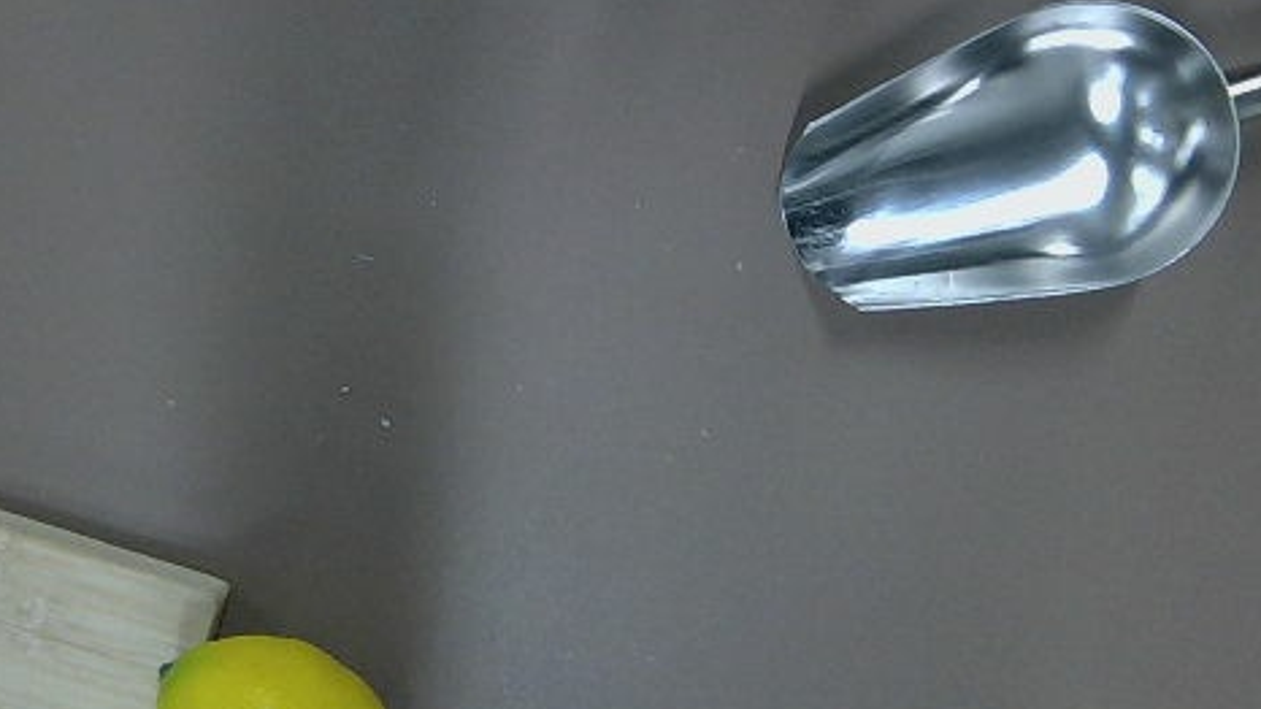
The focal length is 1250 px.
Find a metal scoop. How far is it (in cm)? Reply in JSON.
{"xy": [1053, 155], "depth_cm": 43.3}
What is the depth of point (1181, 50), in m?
0.414
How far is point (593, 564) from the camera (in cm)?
46.5
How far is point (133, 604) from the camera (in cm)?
44.9
